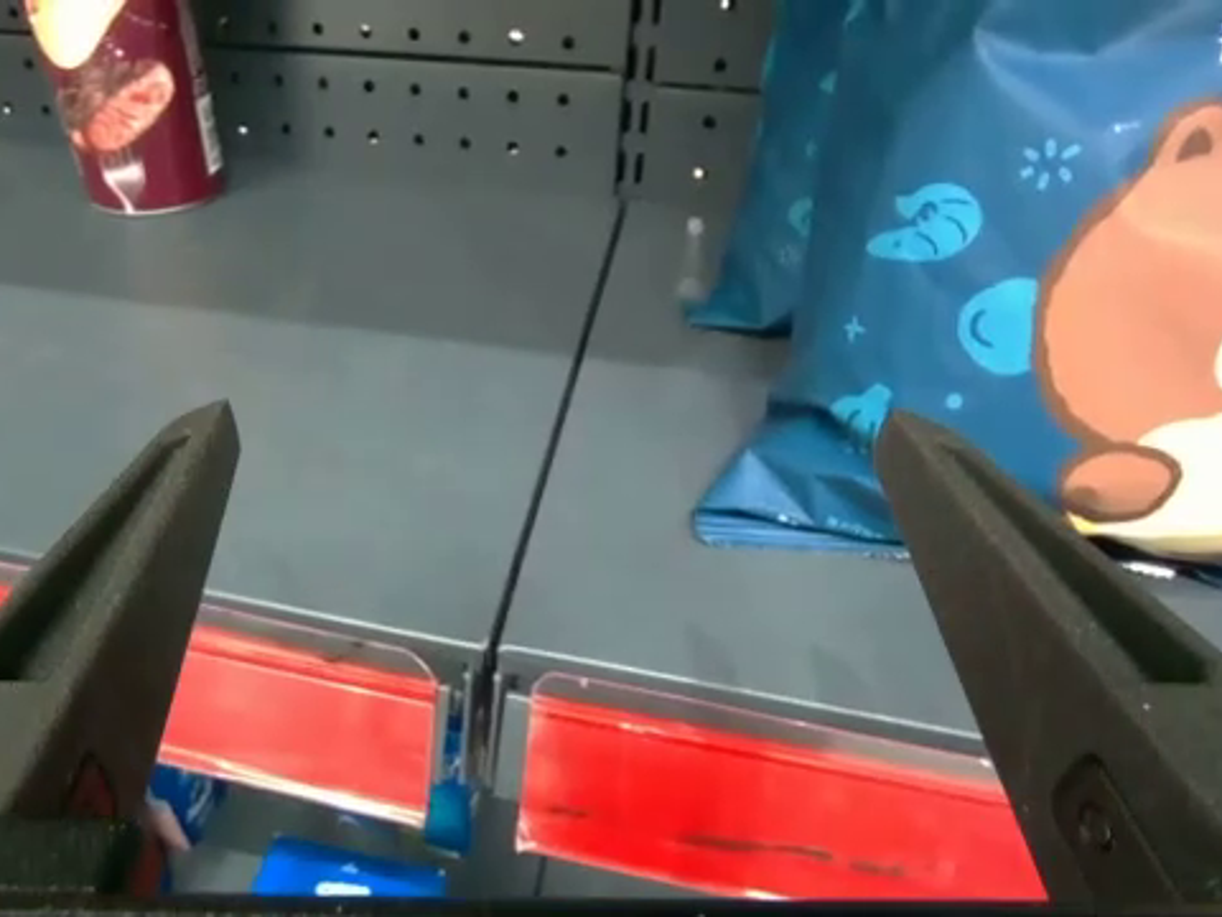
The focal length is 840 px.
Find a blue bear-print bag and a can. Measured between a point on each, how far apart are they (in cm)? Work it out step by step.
Blue bear-print bag: at (1062, 255), depth ~ 17.7 cm
Can: at (118, 47), depth ~ 34.7 cm
Gap across the image ~ 30.7 cm
Depth gap = 34.7 - 17.7 = 17.0 cm
Distance = sqrt(gap across the image**2 + depth gap**2) = sqrt(30.7**2 + 17.0**2) = 35.1 cm
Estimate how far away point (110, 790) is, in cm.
8.1
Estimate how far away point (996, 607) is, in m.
0.094
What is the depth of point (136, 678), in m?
0.088
